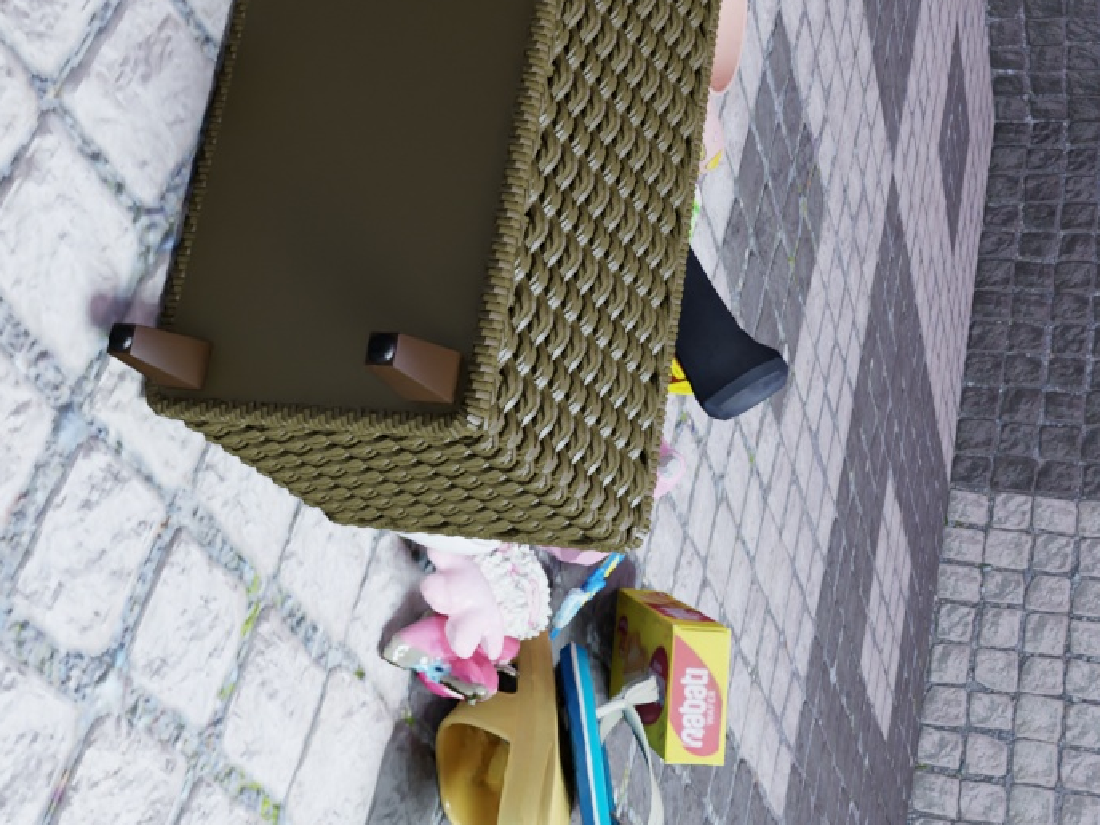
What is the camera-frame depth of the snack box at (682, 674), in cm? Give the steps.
Opposite edges: (669, 594), (669, 764)
Physical size across the line of sight ≈ 12.2 cm
Apparent size = 764 - 594 = 170 px
Focal length ≈ 1470 px
Distance = focal length × physical size / apparent size = 1470 × 12.2 / 170 = 105.5 cm
